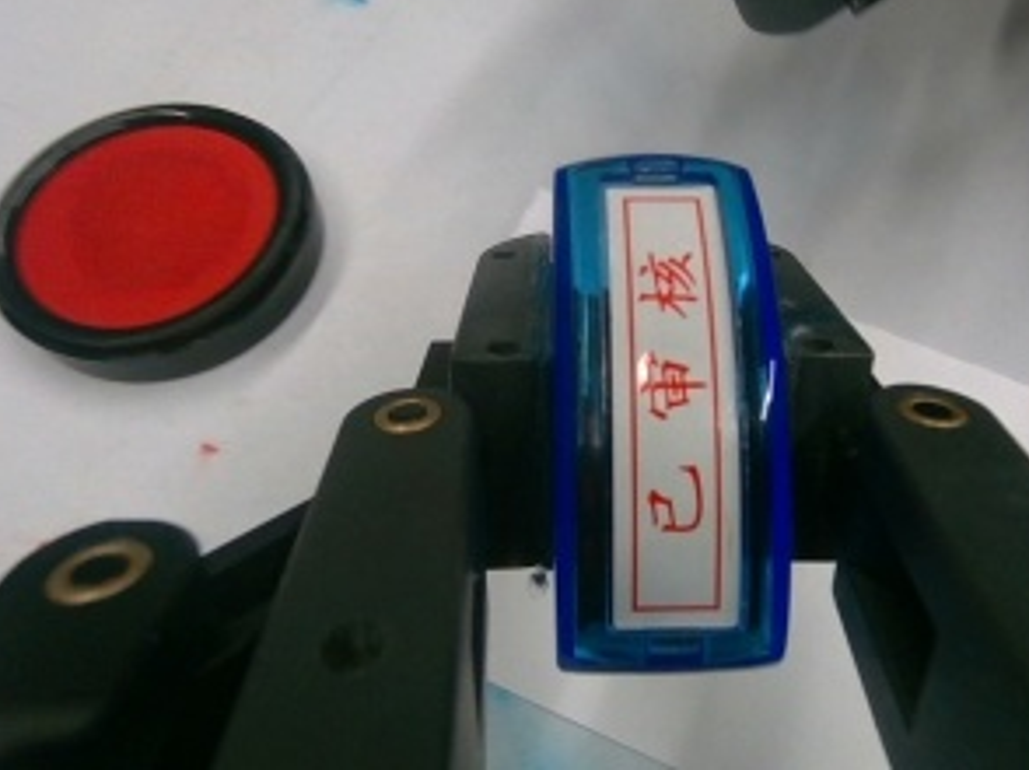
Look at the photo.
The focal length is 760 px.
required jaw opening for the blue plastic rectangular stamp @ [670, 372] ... 2.4 centimetres.
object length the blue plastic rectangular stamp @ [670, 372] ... 6.0 centimetres.
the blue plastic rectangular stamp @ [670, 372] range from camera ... 8.2 centimetres.
